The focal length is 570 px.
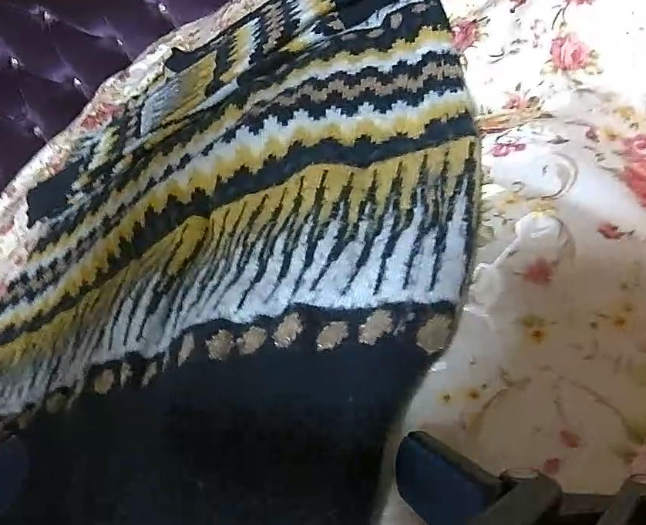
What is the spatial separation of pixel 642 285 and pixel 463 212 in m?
0.067

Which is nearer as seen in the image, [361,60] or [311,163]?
[311,163]

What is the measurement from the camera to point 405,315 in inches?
6.61

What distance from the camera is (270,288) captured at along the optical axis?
20.4cm

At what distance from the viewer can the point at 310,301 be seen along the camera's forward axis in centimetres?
18.8

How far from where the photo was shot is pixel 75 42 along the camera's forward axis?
770mm

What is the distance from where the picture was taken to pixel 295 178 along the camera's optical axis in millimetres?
248

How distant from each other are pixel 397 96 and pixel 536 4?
94mm

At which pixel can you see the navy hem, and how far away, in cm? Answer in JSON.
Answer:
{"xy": [246, 440], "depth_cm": 16.5}

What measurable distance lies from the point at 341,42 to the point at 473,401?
0.242m

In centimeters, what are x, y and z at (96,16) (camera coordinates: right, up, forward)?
(-31.8, 37.2, 75.3)

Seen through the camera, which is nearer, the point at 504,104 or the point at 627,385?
the point at 627,385

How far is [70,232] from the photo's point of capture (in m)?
0.416

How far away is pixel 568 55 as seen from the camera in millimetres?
249

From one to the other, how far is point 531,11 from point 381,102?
0.097m

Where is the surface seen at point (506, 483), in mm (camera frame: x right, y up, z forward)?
(33, -37, 90)

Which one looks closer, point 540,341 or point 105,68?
point 540,341

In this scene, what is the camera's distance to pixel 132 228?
0.316 metres
